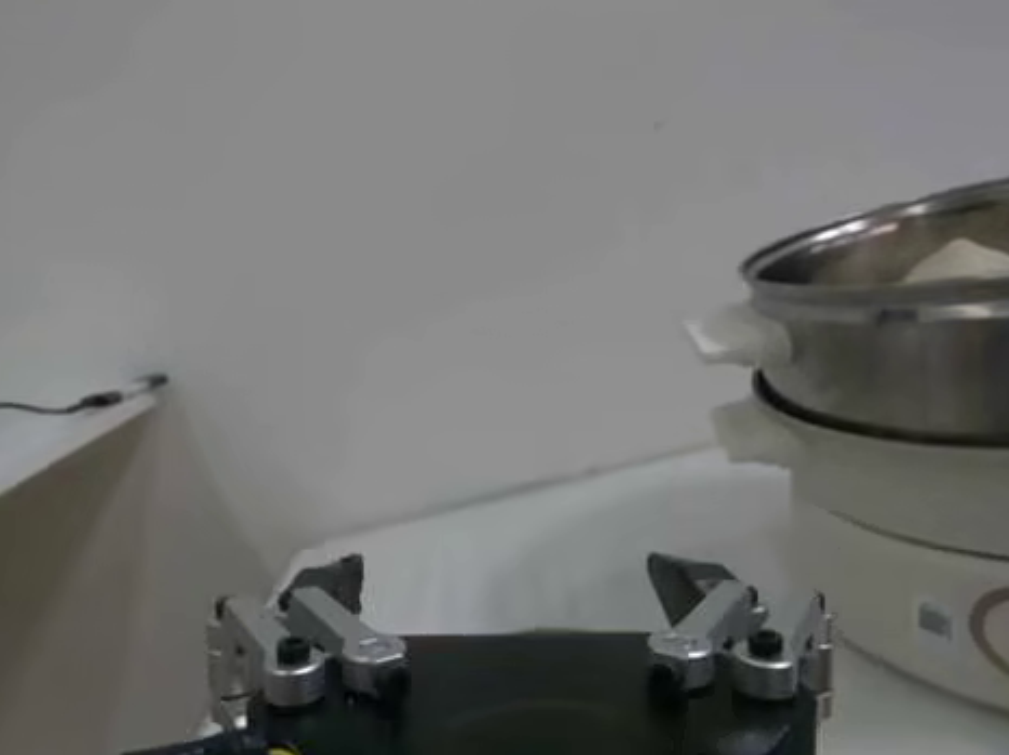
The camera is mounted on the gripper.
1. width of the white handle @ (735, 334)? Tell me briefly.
I'd put it at 5.3 centimeters.
